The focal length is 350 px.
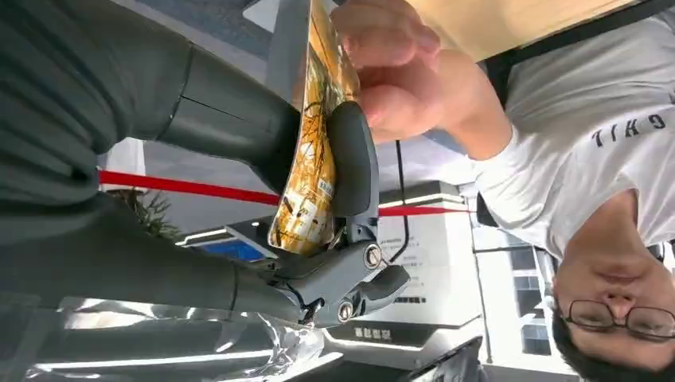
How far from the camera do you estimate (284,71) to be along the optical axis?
1.274 m

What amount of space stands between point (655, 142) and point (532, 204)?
10.51 inches

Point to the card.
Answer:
(314,150)

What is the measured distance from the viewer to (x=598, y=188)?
2.100 ft

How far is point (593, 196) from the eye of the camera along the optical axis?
2.092 ft

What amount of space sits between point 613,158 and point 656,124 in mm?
116

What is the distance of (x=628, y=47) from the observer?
0.631 m

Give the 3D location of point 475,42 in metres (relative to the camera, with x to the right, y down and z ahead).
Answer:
(0.203, -0.223, 0.505)

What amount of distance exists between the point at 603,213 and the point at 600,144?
13.6 cm

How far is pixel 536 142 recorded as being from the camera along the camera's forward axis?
652mm

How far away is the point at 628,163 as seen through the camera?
2.116ft

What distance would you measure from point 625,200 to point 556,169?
0.138 meters

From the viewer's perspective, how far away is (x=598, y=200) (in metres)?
0.634

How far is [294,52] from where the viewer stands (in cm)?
126.5

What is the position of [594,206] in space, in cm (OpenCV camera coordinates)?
(47.6, 2.5, 63.4)
